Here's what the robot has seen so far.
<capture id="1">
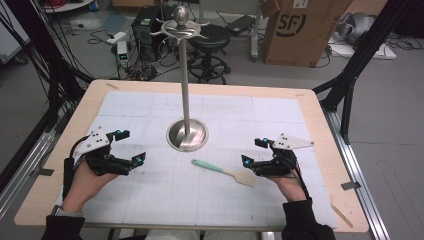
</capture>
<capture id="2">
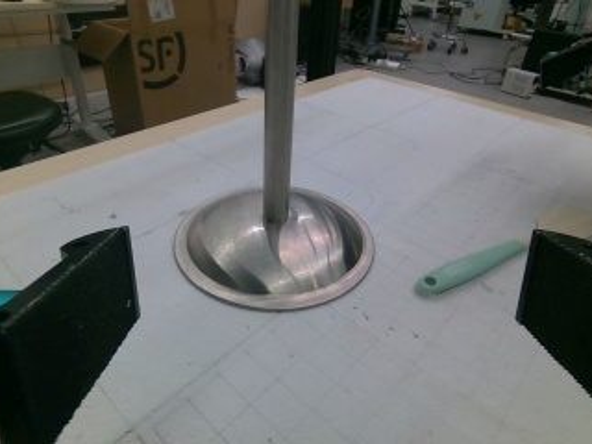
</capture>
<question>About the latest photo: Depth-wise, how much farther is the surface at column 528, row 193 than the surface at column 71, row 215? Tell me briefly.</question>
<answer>Around 78 millimeters deeper.</answer>
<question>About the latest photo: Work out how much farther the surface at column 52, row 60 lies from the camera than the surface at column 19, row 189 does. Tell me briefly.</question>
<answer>My estimate is 1356 millimeters.</answer>
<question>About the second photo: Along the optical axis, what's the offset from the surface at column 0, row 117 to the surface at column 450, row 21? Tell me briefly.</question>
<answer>Approximately 3233 millimeters.</answer>
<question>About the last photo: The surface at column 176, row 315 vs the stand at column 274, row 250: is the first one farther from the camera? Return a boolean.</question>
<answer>False</answer>
